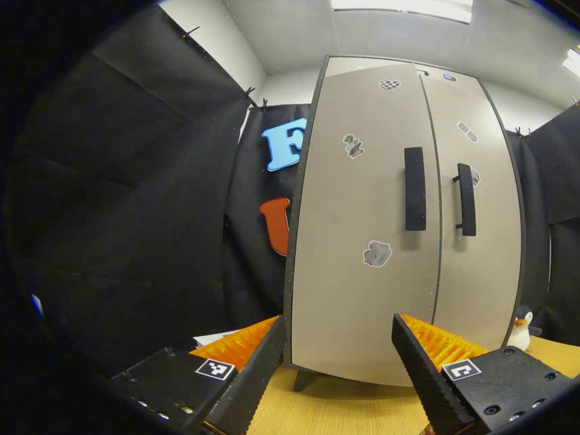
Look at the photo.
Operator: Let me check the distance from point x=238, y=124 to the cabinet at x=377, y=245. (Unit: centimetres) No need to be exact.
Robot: About 101cm
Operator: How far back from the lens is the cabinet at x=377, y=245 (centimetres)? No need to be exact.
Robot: About 31cm
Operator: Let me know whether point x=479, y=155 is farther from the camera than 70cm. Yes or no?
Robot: No
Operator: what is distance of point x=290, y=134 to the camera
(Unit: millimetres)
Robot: About 1031mm
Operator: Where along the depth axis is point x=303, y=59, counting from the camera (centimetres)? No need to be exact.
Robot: About 150cm
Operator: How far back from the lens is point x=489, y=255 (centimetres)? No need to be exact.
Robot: About 25cm
